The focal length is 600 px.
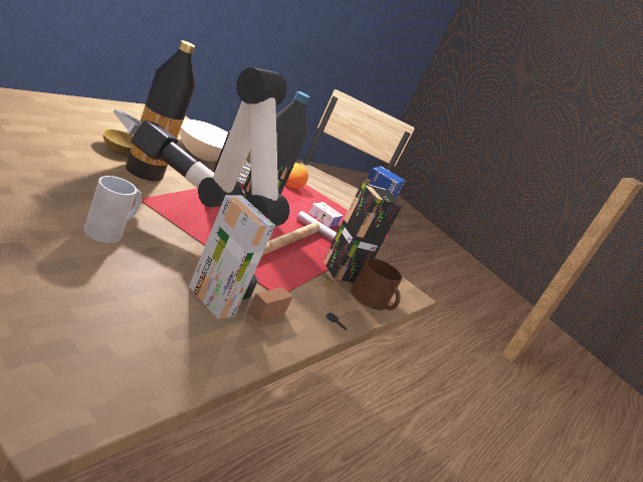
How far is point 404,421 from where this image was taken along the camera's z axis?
7.432 ft

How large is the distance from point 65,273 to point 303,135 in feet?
1.978

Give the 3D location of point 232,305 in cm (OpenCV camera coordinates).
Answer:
(-14.9, 10.9, 100.6)

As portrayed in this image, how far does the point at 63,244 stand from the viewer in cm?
100.1

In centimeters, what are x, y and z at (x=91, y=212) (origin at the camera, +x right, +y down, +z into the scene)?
(-39.9, -5.0, 104.1)

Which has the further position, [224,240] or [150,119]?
[150,119]

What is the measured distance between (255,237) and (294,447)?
45.76 inches

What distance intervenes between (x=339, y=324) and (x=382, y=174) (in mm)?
465

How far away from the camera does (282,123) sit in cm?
130.5

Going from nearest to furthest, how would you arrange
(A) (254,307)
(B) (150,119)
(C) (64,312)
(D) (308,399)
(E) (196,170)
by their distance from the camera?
(C) (64,312) < (A) (254,307) < (E) (196,170) < (B) (150,119) < (D) (308,399)

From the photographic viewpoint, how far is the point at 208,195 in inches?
46.04

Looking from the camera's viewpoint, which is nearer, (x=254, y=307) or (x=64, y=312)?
(x=64, y=312)

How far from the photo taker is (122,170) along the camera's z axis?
1.344 meters

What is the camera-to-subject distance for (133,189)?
1.067 m

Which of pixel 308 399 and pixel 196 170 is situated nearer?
pixel 196 170

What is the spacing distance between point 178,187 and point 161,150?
0.704ft

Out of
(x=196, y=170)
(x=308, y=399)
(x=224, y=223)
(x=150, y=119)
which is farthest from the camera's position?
(x=308, y=399)

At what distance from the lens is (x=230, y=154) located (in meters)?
1.098

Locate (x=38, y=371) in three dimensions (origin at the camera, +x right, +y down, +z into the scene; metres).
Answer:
(-0.351, 0.162, 0.744)

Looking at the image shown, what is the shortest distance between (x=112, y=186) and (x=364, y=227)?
0.509m

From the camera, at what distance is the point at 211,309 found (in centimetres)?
101.2

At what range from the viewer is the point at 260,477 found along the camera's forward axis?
173.3 cm

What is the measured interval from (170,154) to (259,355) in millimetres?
464
